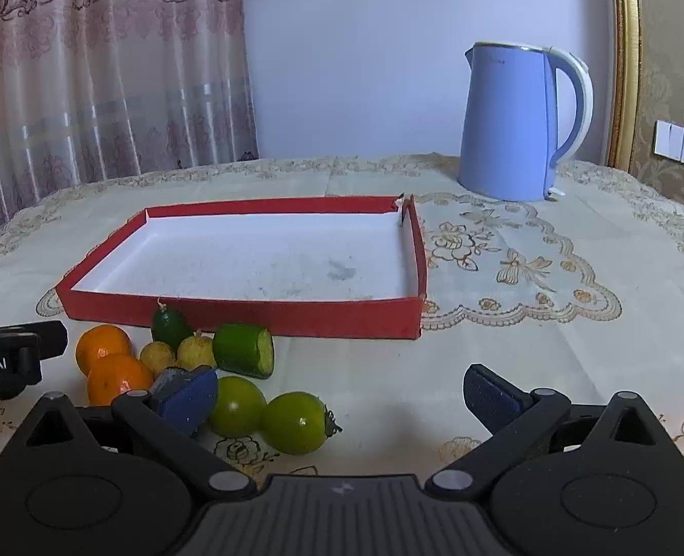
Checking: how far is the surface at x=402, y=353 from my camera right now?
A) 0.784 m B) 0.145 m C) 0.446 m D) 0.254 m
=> D
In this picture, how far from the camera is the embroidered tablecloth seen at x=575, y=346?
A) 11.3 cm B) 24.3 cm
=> B
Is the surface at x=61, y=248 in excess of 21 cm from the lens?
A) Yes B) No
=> A
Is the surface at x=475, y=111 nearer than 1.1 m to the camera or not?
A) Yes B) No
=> A
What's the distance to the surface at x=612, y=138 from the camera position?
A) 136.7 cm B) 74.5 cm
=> B
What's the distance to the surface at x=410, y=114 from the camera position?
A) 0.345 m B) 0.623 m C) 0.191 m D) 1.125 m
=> D
